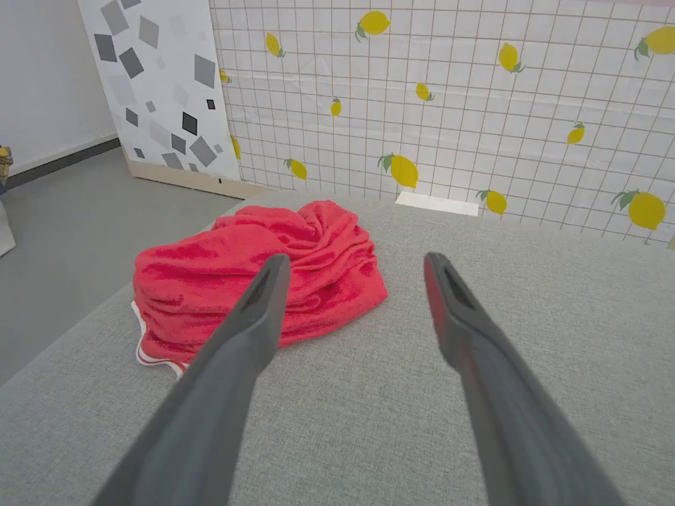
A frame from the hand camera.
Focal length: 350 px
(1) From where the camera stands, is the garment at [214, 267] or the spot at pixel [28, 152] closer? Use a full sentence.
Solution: From the camera's viewpoint, the closer of the garment at [214, 267] and the spot at pixel [28, 152] is the garment at [214, 267].
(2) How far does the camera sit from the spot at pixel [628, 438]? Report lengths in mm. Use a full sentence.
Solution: From the lens, the spot at pixel [628, 438] is about 206 mm away.
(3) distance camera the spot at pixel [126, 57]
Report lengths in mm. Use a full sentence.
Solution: The camera is separated from the spot at pixel [126, 57] by 1104 mm.
